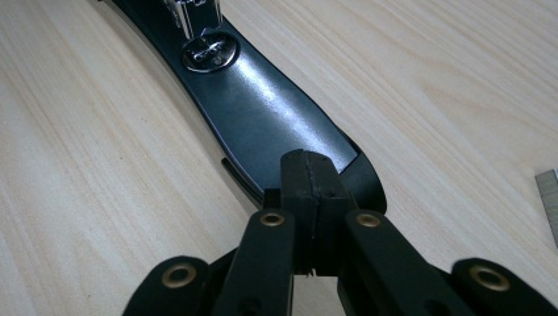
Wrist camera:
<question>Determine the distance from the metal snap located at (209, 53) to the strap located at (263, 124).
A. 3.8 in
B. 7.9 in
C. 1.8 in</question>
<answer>C.</answer>
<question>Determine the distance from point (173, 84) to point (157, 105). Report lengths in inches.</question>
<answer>0.6 in</answer>
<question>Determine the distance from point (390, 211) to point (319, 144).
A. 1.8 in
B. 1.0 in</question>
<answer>A.</answer>
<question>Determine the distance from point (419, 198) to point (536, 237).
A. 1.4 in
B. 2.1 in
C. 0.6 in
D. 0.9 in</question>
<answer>B.</answer>
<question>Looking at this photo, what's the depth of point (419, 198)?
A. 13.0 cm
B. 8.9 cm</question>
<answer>A.</answer>
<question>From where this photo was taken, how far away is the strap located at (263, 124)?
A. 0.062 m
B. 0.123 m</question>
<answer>B.</answer>
